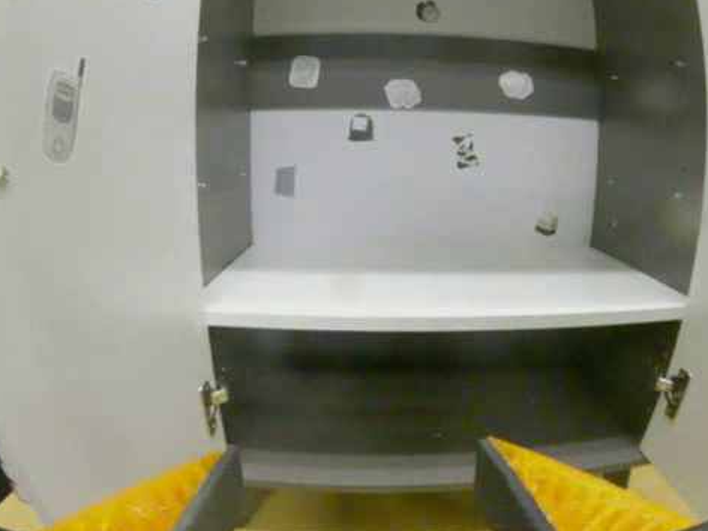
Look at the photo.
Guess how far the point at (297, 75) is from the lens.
The z-distance from the camera to the point at (297, 75) is 58.4 cm.
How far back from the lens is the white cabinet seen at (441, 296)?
The white cabinet seen at (441, 296) sits 43.6 cm from the camera.
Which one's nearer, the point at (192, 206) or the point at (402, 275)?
Measured from the camera, the closer of the point at (192, 206) and the point at (402, 275) is the point at (192, 206).
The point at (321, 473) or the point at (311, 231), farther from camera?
Between the point at (321, 473) and the point at (311, 231), the one lying at greater depth is the point at (311, 231).
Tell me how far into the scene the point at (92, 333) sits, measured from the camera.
The point at (92, 333) appears at a camera distance of 22.2 cm.
